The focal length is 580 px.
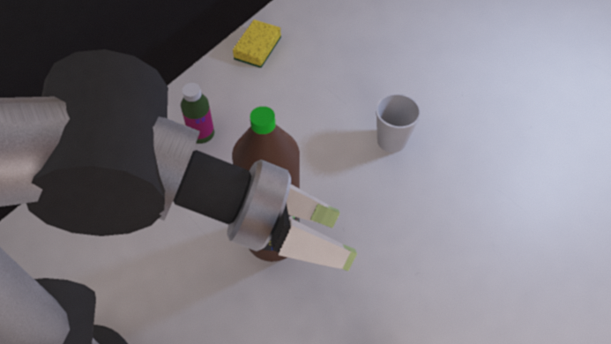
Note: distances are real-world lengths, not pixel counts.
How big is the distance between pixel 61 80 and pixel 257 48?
712 millimetres

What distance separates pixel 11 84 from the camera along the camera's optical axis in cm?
106.3

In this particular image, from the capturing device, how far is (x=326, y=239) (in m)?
0.468

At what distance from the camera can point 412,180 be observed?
1006mm

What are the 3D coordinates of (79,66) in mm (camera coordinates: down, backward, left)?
(-84, -455, 180)

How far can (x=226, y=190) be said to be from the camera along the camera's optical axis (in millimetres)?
475

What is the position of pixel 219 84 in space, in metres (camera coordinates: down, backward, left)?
(-0.171, -1.125, 0.166)

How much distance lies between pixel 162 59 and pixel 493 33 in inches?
29.21

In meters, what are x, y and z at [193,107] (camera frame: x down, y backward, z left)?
(-0.109, -0.969, 0.188)

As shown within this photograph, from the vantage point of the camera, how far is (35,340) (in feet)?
1.915

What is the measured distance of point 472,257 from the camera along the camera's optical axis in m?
0.928

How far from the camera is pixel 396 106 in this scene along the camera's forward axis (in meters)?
1.019

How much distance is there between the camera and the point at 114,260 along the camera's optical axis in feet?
3.010

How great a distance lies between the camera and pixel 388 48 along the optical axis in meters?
1.179
